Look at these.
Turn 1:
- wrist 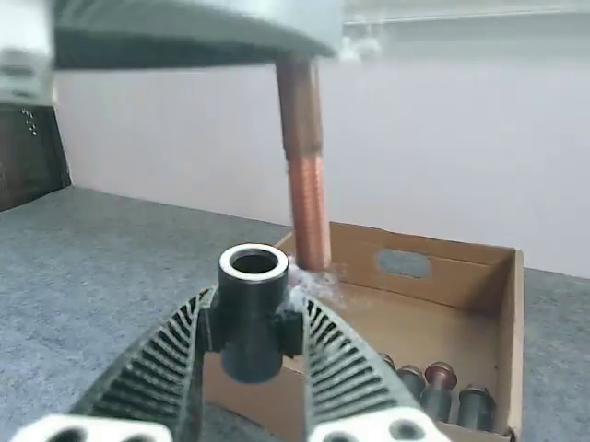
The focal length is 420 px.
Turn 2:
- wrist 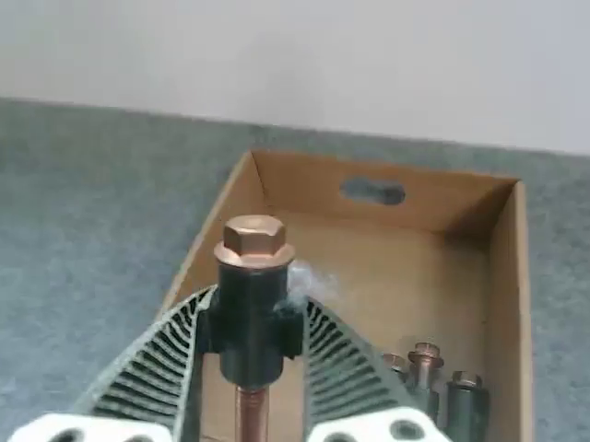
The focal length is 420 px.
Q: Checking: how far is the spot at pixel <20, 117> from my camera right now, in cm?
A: 52.5
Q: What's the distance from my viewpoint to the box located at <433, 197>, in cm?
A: 29.4
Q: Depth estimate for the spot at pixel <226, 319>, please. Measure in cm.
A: 11.4
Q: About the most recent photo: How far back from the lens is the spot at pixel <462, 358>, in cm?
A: 26.1
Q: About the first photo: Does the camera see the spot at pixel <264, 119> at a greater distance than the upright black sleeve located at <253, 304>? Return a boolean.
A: True
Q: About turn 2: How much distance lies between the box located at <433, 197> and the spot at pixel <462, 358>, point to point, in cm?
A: 10.7
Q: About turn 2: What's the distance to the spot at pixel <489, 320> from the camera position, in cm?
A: 26.6
